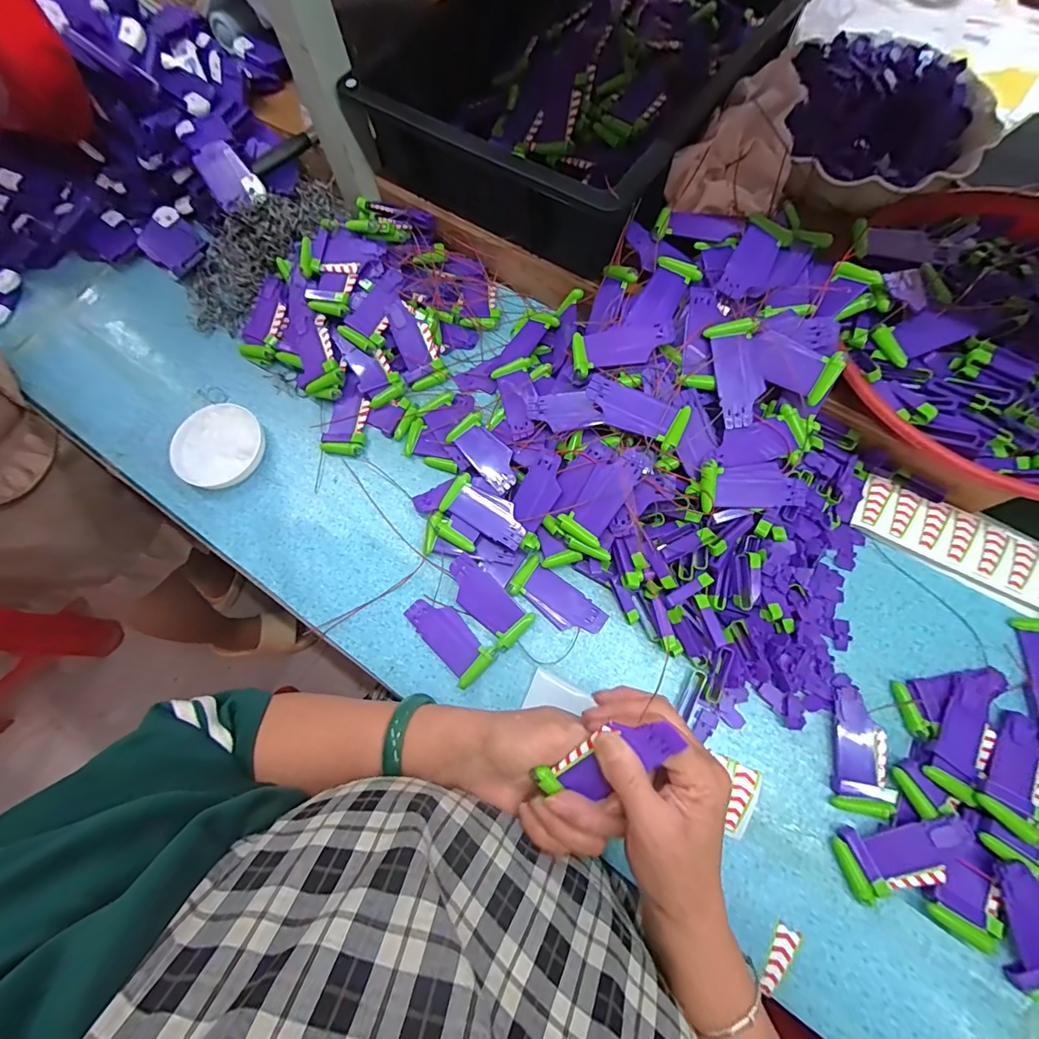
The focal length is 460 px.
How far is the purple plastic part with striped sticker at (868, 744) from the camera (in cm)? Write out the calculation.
Endpoints: (855, 687), (851, 812)
Physical span ~ 9.9 cm
Span in the image = sqrt((855 - 851)**2 + (812 - 687)**2) = 125 px
Depth = focal length * physical span / span in the image = 460 * 9.9 / 125 = 36.4 cm
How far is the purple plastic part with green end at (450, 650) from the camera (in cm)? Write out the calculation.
Endpoints: (412, 604), (482, 674)
Physical span ~ 8.9 cm
Span in the image = sqrt((482 - 412)**2 + (674 - 604)**2) = 99 px
Depth = focal length * physical span / span in the image = 460 * 8.9 / 99 = 41.4 cm
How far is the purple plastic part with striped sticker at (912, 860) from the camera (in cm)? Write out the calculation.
Endpoints: (841, 871), (974, 833)
Physical span ~ 10.1 cm
Span in the image = sqrt((974 - 841)**2 + (871 - 833)**2) = 138 px
Depth = focal length * physical span / span in the image = 460 * 10.1 / 138 = 33.7 cm
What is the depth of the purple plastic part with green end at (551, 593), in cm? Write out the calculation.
Endpoints: (517, 567), (596, 632)
Physical span ~ 9.3 cm
Span in the image = sqrt((596 - 517)**2 + (632 - 567)**2) = 102 px
Depth = focal length * physical span / span in the image = 460 * 9.3 / 102 = 41.9 cm
